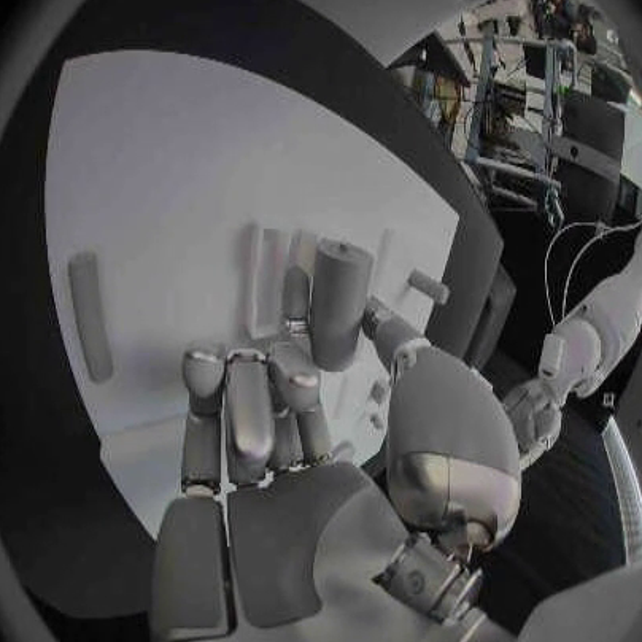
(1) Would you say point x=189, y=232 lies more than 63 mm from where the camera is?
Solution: Yep.
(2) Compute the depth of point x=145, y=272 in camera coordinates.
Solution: Approx. 90 mm.
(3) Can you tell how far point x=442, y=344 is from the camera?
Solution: Approx. 409 mm.
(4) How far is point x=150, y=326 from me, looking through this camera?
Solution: Approx. 100 mm.
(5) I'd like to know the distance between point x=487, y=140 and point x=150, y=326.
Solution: Approx. 1322 mm.
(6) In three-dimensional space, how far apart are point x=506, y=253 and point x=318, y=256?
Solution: Approx. 3289 mm.
